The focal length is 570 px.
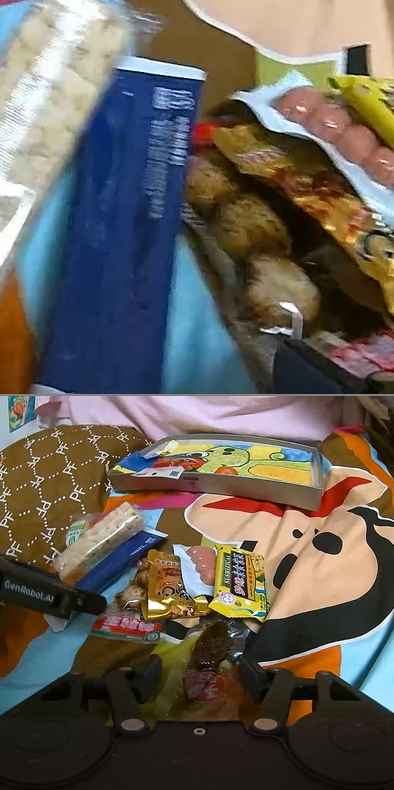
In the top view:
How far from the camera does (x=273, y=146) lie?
221mm

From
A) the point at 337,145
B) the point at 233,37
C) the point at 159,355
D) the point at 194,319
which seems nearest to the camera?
the point at 159,355

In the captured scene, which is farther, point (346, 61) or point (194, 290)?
point (346, 61)

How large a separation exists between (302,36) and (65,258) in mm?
171

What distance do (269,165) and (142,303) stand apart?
7.6cm

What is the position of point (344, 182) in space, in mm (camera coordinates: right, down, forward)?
(57, -6, 212)

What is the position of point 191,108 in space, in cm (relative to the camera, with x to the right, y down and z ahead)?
(-0.2, -3.3, 20.7)

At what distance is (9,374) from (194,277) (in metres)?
0.07

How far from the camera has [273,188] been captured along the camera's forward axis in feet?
0.68

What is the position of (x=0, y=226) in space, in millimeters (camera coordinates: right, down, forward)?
(-55, 8, 150)

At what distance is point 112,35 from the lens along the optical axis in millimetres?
184

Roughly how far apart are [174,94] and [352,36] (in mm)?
126

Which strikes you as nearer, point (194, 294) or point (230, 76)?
point (194, 294)

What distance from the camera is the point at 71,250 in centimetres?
17.1

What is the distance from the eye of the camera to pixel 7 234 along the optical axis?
0.495 feet

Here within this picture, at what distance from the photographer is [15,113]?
0.16m

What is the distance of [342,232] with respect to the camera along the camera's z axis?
0.628 feet

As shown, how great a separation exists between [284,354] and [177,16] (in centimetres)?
16.4

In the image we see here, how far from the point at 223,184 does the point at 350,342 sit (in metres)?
0.07

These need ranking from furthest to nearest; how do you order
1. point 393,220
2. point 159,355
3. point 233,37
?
point 233,37
point 393,220
point 159,355

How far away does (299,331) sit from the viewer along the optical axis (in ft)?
0.58

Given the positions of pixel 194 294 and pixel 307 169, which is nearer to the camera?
pixel 194 294

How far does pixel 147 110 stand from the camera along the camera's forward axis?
203mm
